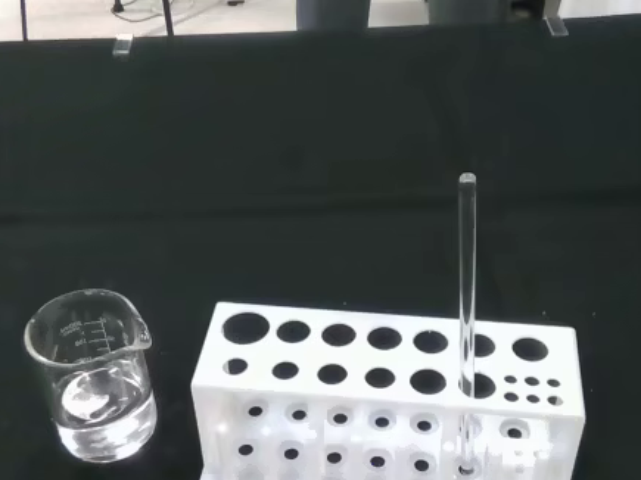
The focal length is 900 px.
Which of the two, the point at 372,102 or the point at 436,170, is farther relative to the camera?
the point at 372,102

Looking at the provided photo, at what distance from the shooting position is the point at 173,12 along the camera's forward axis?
2598 mm

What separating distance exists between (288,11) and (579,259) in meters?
1.99

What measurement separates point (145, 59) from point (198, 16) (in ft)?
5.31

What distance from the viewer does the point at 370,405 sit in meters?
0.52

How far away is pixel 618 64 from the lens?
0.97m

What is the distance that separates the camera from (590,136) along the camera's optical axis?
0.87 meters

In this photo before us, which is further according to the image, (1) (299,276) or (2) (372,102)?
(2) (372,102)

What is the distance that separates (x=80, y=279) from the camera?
0.73 m

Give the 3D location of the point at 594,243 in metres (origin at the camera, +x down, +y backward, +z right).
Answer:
(0.003, -0.747, 0.228)

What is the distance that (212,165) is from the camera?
0.85 metres

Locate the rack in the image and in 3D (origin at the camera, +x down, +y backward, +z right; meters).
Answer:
(386, 421), at (0.113, -0.553, 0.041)

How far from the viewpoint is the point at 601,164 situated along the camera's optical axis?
834 millimetres

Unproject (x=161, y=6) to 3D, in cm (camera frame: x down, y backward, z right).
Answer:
(-66.6, -259.0, -45.3)

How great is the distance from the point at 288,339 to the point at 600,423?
22.1 cm

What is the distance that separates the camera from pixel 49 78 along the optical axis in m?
0.97

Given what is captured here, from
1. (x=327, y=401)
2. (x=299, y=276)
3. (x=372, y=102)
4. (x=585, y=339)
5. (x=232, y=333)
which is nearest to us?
(x=327, y=401)

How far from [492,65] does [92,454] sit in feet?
2.00
